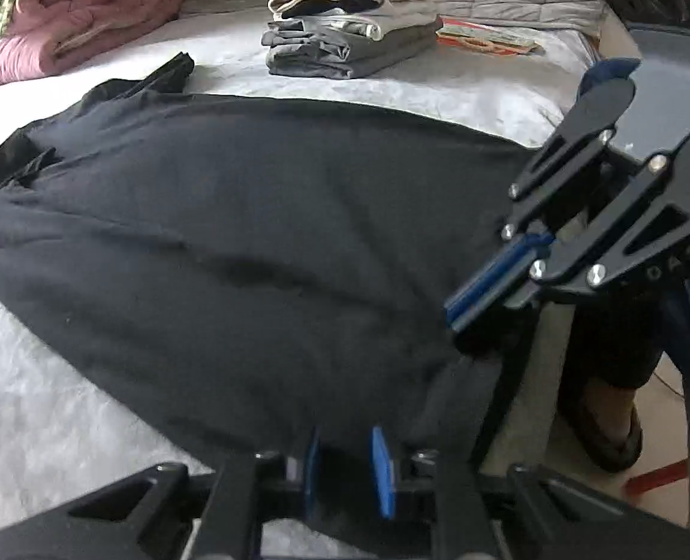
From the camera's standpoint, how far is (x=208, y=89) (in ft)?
1.648

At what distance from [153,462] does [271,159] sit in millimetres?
243

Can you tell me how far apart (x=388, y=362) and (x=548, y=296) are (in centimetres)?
7.3

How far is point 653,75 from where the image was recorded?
13.6 centimetres

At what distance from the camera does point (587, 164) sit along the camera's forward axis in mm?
156

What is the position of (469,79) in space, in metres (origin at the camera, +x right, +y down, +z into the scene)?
(0.151, -0.251, 0.501)

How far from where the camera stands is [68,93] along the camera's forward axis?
624 millimetres

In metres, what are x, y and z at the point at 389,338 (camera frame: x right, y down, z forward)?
(0.020, 0.026, 0.195)

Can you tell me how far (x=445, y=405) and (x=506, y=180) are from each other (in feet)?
0.657

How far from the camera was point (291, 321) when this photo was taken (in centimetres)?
20.4

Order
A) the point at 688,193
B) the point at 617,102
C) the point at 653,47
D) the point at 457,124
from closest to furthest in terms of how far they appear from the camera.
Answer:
1. the point at 688,193
2. the point at 653,47
3. the point at 617,102
4. the point at 457,124

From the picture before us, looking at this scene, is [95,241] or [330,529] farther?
[95,241]

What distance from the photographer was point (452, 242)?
0.250m

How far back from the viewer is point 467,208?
277mm

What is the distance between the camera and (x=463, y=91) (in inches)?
18.13

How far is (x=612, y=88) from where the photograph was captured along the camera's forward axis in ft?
0.530

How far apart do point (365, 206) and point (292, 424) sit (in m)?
0.157

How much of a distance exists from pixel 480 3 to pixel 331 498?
0.947m

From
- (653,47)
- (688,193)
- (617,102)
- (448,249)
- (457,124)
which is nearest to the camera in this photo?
(688,193)

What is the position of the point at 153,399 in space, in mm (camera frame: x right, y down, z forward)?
(-80, 49, 171)

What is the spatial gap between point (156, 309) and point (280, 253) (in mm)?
74

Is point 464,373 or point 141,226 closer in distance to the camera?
point 464,373
